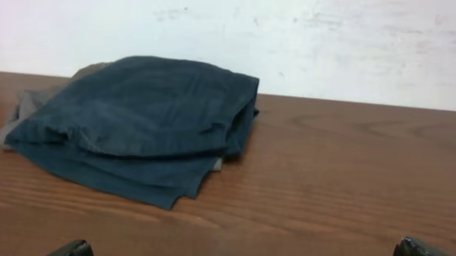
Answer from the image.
For my lab report, what is the width of the fabric at (133,132)?
(A) 16.3 centimeters
(B) 25.2 centimeters

(B)

